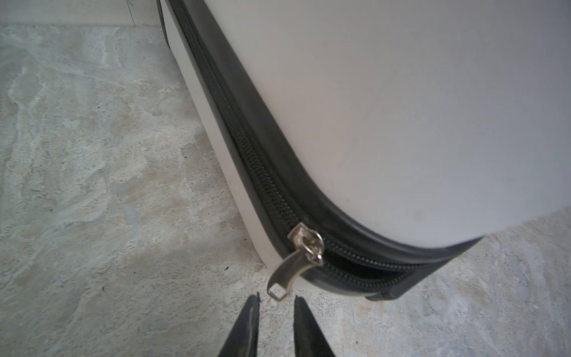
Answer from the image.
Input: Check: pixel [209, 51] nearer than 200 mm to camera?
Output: yes
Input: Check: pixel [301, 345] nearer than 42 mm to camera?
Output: no
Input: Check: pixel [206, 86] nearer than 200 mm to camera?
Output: yes
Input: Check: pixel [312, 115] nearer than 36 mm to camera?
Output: no
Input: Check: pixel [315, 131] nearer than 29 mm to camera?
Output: no
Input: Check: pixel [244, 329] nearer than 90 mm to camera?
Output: yes
